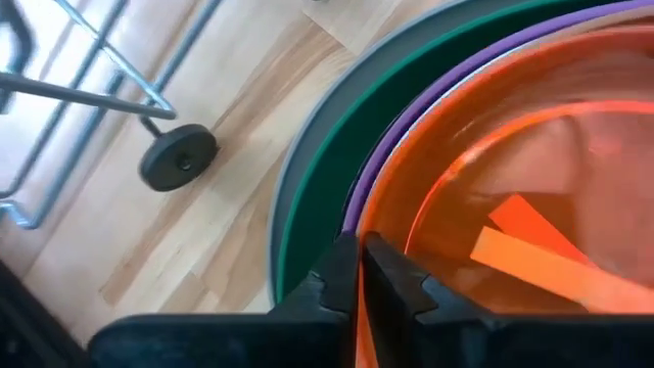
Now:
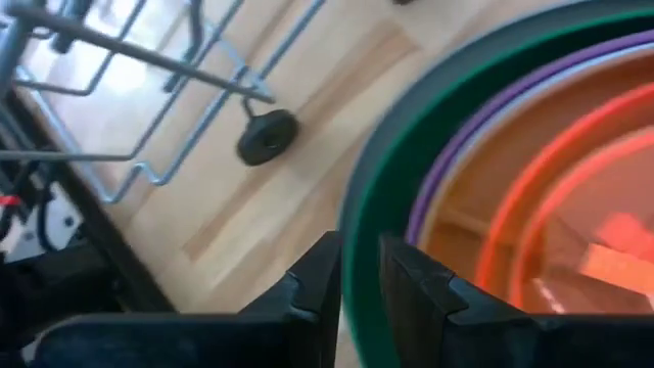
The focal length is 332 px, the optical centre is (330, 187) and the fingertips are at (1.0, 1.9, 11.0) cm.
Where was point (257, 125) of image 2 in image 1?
[160, 144]
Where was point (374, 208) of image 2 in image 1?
[301, 220]
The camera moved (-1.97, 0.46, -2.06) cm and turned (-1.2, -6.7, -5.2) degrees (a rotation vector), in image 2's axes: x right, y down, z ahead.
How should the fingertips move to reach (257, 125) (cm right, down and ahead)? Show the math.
Match in image 1: (160, 144)
Lens distortion: small
Corrected for the turn = (160, 144) rotated by (1.2, 6.7, 5.2) degrees = (211, 126)
Disparity in x = 211 - 257 = -46 px
Pixels from centre = 211 - 330 = -119 px
Depth = (focal length * move right - pixels from centre * move ahead) / disparity = (332 * (-1.97) - (-119) * (-2.06)) / (-46) = (-654.04 - 245.14) / (-46) = -899.18 / (-46) = 19.5 cm
Right of the camera = (x - centre x) * depth / focal length = (257 - 330) * 19.5 / 332 = -4.3 cm
Down from the camera = (y - centre y) * depth / focal length = (125 - 187) * 19.5 / 332 = -3.6 cm
Offset = (right, down, depth) - fingertips = (-4.3, -3.6, 19.5) - (1.0, 1.9, 11.0) = (-5.3, -5.5, 8.5) cm
Would closing now pinch that exact spot? no
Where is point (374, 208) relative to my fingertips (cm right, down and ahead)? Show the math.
Match in image 1: (301, 220)
Lens distortion: small
Corrected for the turn = (301, 220) rotated by (1.2, 6.7, 5.2) degrees = (337, 212)
Disparity in x = 337 - 374 = -37 px
Pixels from centre = 337 - 330 = 7 px
Depth = (focal length * move right - pixels from centre * move ahead) / disparity = (332 * (-1.97) - 7 * (-2.06)) / (-37) = (-654.04 - (-14.42)) / (-37) = -639.62 / (-37) = 17.3 cm
Right of the camera = (x - centre x) * depth / focal length = (374 - 330) * 17.3 / 332 = 2.3 cm
Down from the camera = (y - centre y) * depth / focal length = (208 - 187) * 17.3 / 332 = 1.1 cm
Offset = (right, down, depth) - fingertips = (2.3, 1.1, 17.3) - (1.0, 1.9, 11.0) = (1.3, -0.8, 6.3) cm
Would closing now pinch that exact spot? no
